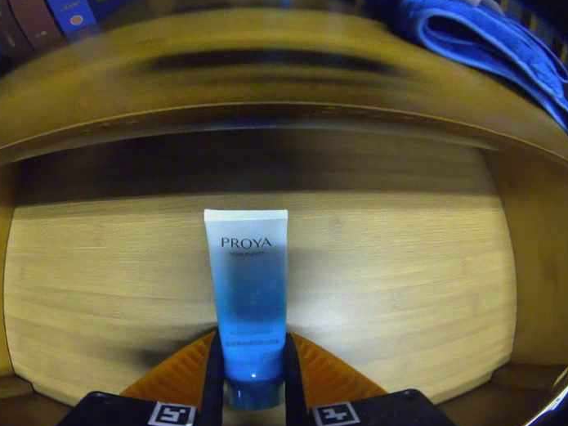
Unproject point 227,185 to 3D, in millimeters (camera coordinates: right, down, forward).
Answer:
(-39, -23, 184)

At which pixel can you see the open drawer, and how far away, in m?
(95,286), 0.152 m

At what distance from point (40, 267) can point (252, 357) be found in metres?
0.193

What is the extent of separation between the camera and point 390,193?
19.1 centimetres

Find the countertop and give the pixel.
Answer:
[250, 50]

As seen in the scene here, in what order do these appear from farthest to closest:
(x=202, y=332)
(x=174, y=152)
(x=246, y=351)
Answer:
(x=174, y=152), (x=202, y=332), (x=246, y=351)

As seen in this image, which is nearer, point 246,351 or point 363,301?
point 246,351

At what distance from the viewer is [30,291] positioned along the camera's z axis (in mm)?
140

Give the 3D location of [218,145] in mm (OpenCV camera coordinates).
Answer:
(-48, -59, 192)

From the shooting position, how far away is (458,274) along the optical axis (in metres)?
0.178

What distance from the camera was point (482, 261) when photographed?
184 millimetres

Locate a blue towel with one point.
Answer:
(462, 29)

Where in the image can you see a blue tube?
(248,294)

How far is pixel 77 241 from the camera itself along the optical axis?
0.521 ft

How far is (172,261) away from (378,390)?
15.1 cm

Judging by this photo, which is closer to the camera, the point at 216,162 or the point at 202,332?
the point at 202,332

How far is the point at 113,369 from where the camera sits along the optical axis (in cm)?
13.4

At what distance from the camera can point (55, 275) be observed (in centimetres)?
14.9

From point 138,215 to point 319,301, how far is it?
0.143 meters

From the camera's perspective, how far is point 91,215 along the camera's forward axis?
16.5 cm

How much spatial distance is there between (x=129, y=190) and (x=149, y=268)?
0.069m
